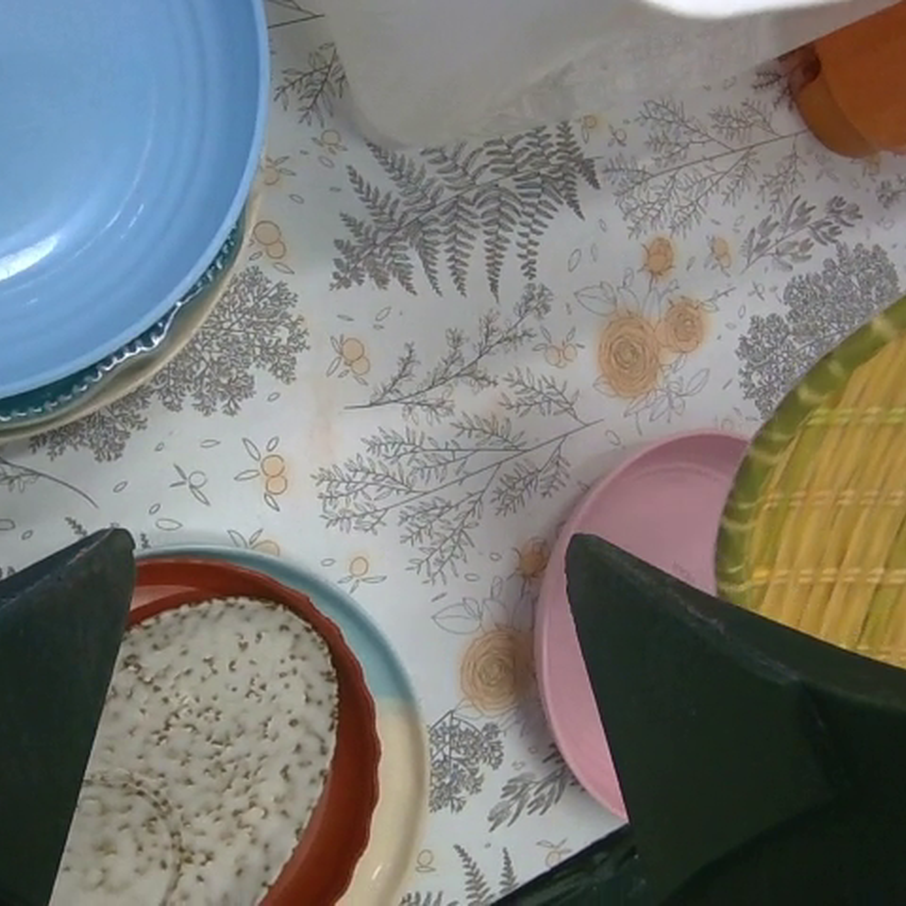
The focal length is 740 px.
- the pink plate @ x=657, y=504 distance along gripper axis: 147 mm
- the speckled oval dish @ x=359, y=844 L-R distance from jaws: Right: 3 mm
- the pink plate @ x=657, y=504 lateral side relative to the gripper: Right
- the light blue plate @ x=6, y=180 forward distance from tips along the tool axis: 113 mm
- distance camera to the speckled oval dish @ x=359, y=844: 290 mm
- L/R of the light blue plate @ x=6, y=180 w.r.t. gripper: Left
